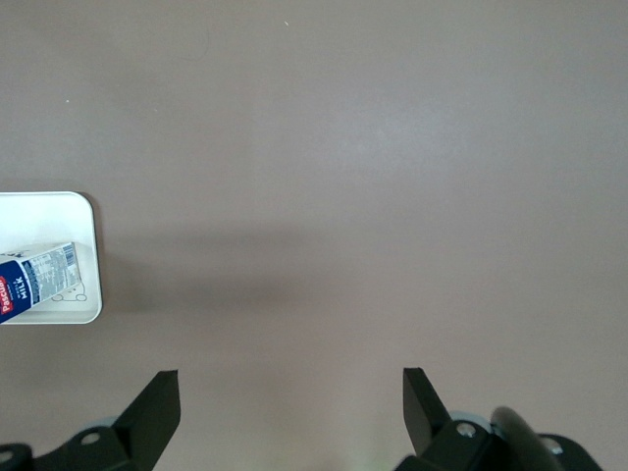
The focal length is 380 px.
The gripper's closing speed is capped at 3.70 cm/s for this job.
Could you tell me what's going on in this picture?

A gripper's two black fingers reach in from the bottom over a plain greyish-beige surface, with a white tray holding a blue and white carton partly in view at the left edge.

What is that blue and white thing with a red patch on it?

It looks like a small milk carton lying on its side.

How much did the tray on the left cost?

The photo doesn't show what the tray cost, so I can't tell.

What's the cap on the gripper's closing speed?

3.70 cm/s

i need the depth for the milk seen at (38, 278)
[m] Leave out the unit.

0.530

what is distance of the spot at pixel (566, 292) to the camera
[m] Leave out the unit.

0.614

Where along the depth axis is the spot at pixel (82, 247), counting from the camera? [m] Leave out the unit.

0.616

